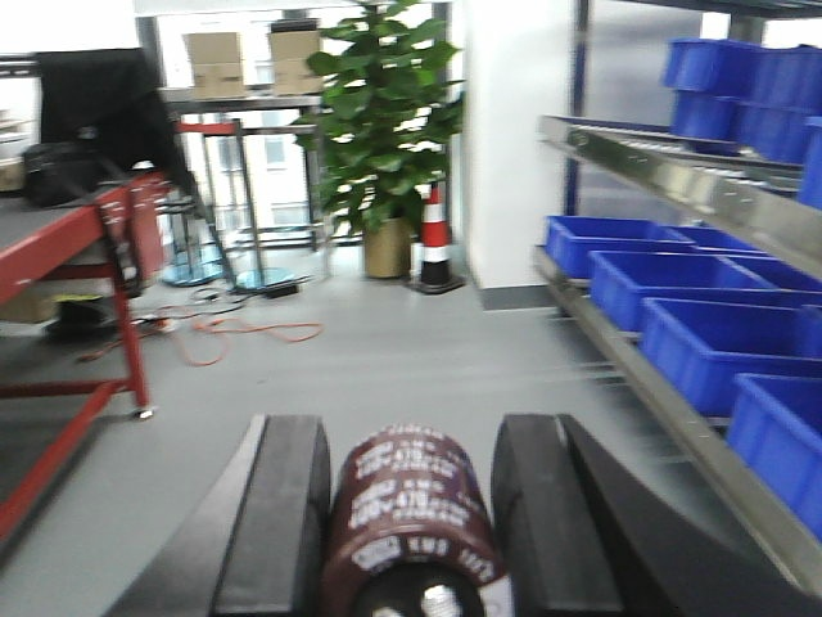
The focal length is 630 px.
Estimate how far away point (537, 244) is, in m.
2.85
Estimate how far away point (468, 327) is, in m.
2.71
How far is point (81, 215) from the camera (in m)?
1.69
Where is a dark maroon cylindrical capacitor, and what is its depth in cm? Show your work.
Pixel: (412, 552)
Edges: (332, 520), (488, 520)
Apparent size = 488 - 332 = 156 px
Actual size ≈ 2.4 cm
Depth = focal length × actual size / apparent size = 630 × 2.4 / 156 = 9.7 cm
